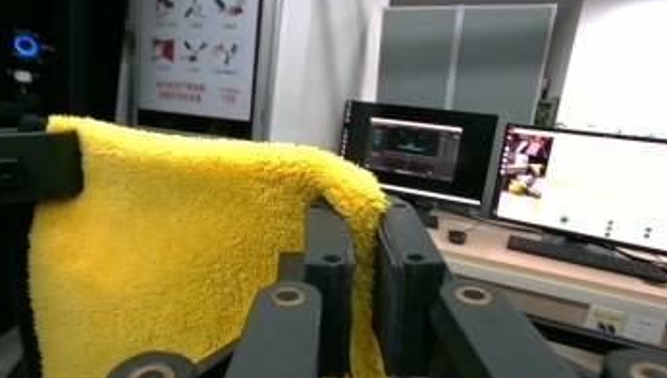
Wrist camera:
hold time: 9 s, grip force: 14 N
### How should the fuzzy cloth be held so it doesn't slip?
Grip it firmly between both jaws.

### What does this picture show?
A dark gripper holds a fuzzy yellow towel in a room with a desk, computer monitors and a lit display board behind it.

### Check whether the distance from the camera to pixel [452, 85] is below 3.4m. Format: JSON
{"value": true}

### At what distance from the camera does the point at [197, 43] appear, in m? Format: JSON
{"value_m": 1.50}

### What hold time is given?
The hold time is 9 s.

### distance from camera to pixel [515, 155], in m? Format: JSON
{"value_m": 1.54}

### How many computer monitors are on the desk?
There are two monitors on the desk.

